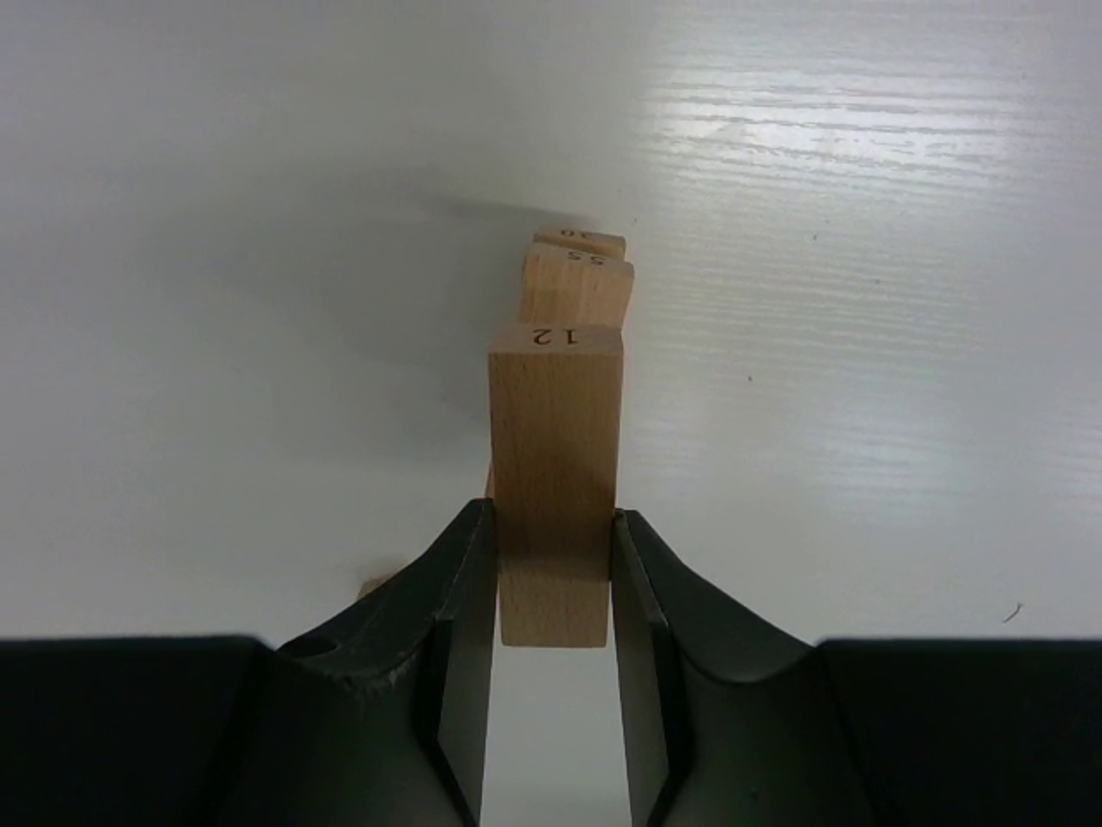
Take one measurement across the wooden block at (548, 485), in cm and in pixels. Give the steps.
True size ~ 2.4 cm
Edge pixels: (495, 485), (615, 485)
Apparent size = 615 - 495 = 120 px
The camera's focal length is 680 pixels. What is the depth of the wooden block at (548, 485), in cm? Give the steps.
Distance from the camera = focal length * true size / apparent size = 680 * 2.4 / 120 = 13.6 cm
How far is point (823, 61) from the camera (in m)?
0.20
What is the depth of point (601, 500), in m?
0.14
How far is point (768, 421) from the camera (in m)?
0.24
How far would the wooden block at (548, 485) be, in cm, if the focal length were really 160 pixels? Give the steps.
Distance from the camera = focal length * true size / apparent size = 160 * 2.4 / 120 = 3.2 cm
